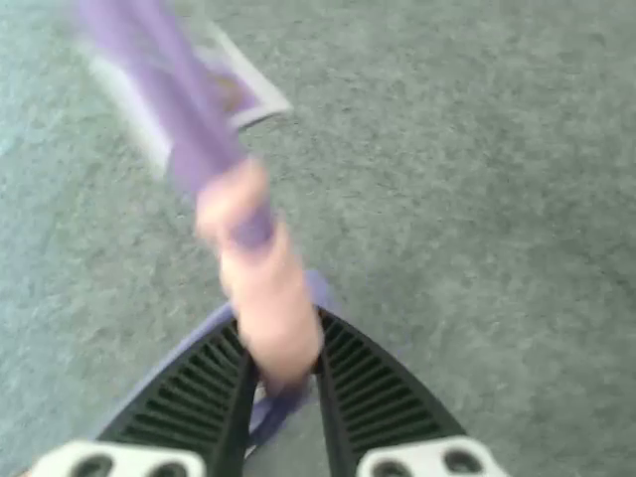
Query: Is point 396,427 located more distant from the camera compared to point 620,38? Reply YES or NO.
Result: NO.
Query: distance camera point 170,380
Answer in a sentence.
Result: Looking through the camera, point 170,380 is about 9.5 cm away.
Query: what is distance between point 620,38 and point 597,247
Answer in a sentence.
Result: Point 620,38 and point 597,247 are 14.7 cm apart.
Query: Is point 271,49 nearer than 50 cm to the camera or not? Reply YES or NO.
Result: YES.
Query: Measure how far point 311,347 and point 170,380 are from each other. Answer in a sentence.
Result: The estimated distance from point 170,380 to point 311,347 is 3.4 cm.
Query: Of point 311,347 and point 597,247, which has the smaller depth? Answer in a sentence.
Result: For point 311,347 versus point 597,247, closer to the camera is point 311,347.
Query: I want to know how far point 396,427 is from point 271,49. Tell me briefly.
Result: Straight-line distance, point 396,427 to point 271,49: 31.6 cm.
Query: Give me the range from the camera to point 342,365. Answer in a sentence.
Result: The photo places point 342,365 at a depth of 10.3 cm.
